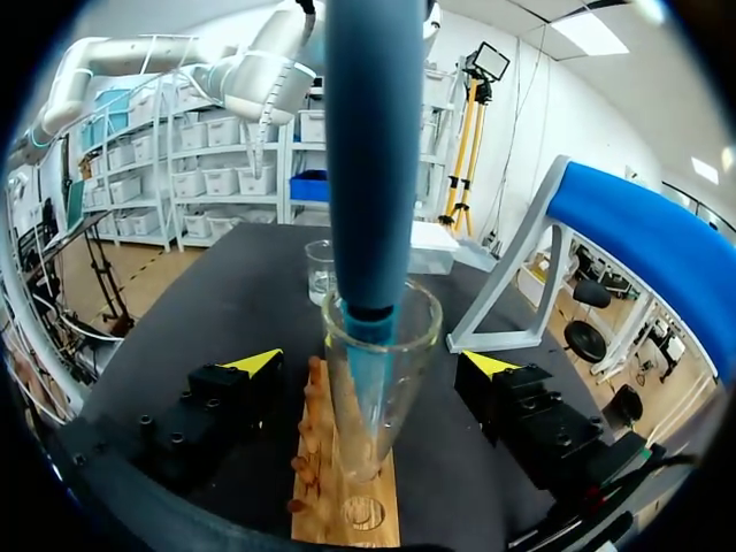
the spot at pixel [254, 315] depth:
0.32m
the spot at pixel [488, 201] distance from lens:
2.27m
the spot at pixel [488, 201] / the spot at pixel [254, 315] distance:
2.50m
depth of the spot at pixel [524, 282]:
1.90m
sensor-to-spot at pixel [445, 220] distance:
1.63m
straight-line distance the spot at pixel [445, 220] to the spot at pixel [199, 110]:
2.43m
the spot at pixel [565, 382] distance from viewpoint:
0.24m
